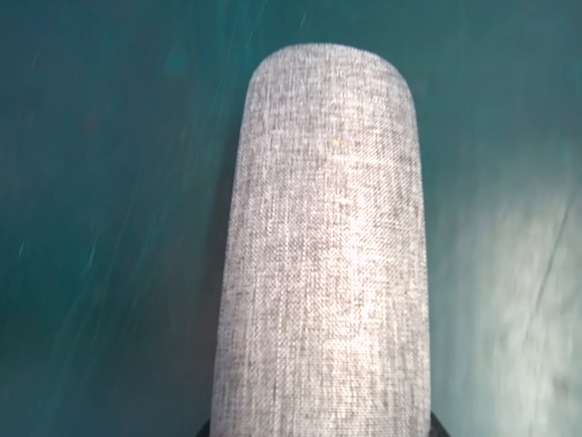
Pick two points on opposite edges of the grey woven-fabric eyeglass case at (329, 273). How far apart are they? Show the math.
Real span ≈ 5.4 cm
Edge pixels: (224, 272), (426, 274)
Span in the image = sqrt((426 - 224)^2 + (274 - 272)^2) = 202 px
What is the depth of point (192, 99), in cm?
16.1
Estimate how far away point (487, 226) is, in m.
0.134
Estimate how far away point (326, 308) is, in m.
0.074
